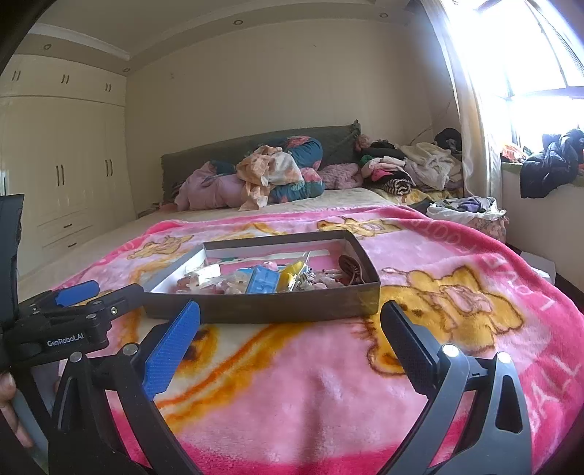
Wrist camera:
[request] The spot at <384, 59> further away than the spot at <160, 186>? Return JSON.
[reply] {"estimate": false}
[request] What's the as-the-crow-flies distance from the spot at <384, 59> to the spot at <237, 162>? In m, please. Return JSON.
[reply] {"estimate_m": 2.06}
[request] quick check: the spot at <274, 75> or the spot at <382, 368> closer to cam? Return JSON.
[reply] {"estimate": "spot at <382, 368>"}
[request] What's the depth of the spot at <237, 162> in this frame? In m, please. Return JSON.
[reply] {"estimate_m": 2.07}
